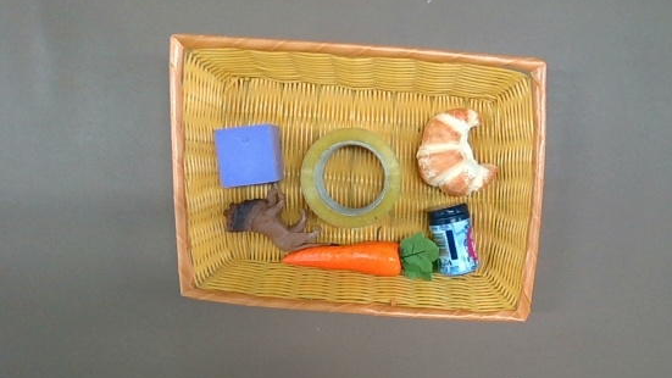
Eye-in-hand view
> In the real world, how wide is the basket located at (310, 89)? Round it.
About 38 cm
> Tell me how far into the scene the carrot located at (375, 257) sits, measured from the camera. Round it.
About 54 cm
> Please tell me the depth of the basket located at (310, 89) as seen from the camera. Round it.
About 55 cm
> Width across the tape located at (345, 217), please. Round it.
About 11 cm
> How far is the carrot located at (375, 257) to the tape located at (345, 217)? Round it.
About 6 cm
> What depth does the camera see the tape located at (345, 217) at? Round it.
About 54 cm
